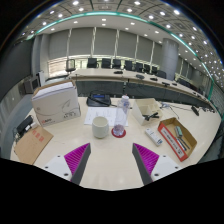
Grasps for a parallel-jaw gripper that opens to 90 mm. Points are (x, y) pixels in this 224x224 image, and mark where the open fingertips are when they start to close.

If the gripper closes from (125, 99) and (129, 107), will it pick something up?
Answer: Yes

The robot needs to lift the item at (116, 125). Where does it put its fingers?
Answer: [[117, 99], [131, 104]]

